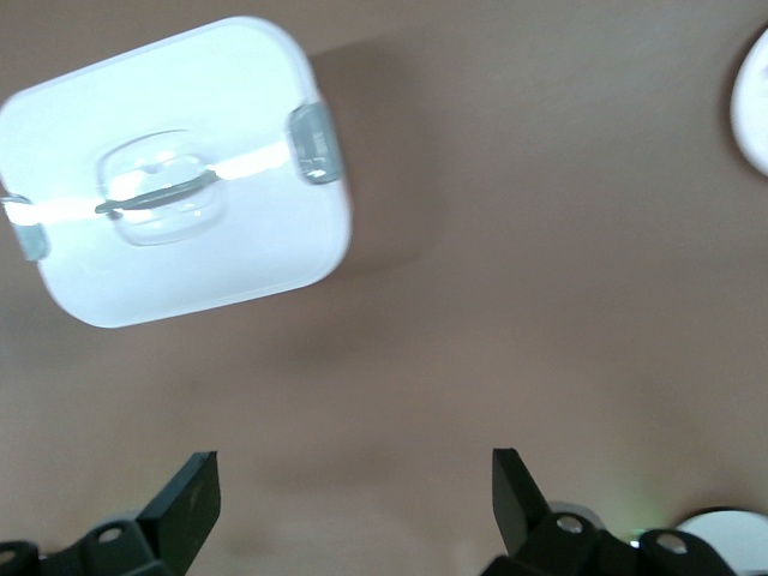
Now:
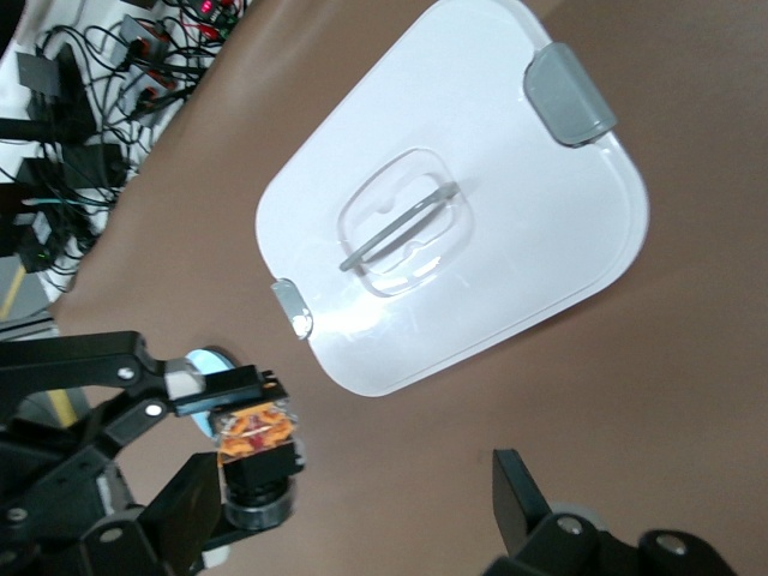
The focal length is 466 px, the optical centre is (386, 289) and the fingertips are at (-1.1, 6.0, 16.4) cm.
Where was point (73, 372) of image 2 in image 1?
out of view
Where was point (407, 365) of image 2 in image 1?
[142, 306]
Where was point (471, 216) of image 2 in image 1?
[225, 203]
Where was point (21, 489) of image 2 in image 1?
out of view
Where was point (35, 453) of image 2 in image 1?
out of view
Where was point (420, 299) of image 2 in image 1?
[167, 254]
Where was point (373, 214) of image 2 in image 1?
[137, 170]
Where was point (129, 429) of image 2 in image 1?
out of view
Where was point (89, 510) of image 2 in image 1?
out of view
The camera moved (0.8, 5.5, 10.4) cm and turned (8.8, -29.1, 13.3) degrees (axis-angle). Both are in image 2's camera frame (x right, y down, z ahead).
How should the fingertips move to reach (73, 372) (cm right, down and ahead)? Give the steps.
Match in image 1: out of view, so can't triangulate
Estimated depth ≈ 19.5 cm
Right of the camera ≈ -13.3 cm
Down from the camera ≈ 3.5 cm
Offset = (right, down, depth) - fingertips = (-13.3, 3.5, 19.5) - (-1.1, 6.0, 16.4) = (-12.2, -2.5, 3.1) cm
Between the fingers? no
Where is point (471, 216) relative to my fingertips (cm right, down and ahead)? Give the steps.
Match in image 1: (225, 203)
Lens distortion: small
With the camera's turn undone = (225, 203) rotated by (-8.8, 29.1, -13.3) degrees = (461, 289)
Parallax in y = 289 - 216 = 73 px
Pixels from centre = 289 - 289 = 0 px
Depth = (focal length · move down - pixels from centre · move ahead) / parallax = (466 · 5.5 - 0 · 10.4) / 73 = (2563 - 0) / 73 = 2563 / 73 = 35.1 cm
Right of the camera = (x - centre x) · depth / focal length = (471 - 386) · 35.1 / 466 = 6.4 cm
Down from the camera = (y - centre y) · depth / focal length = (216 - 289) · 35.1 / 466 = -5.5 cm
Offset = (right, down, depth) - fingertips = (6.4, -5.5, 35.1) - (-1.1, 6.0, 16.4) = (7.5, -11.5, 18.7) cm
Between the fingers? no
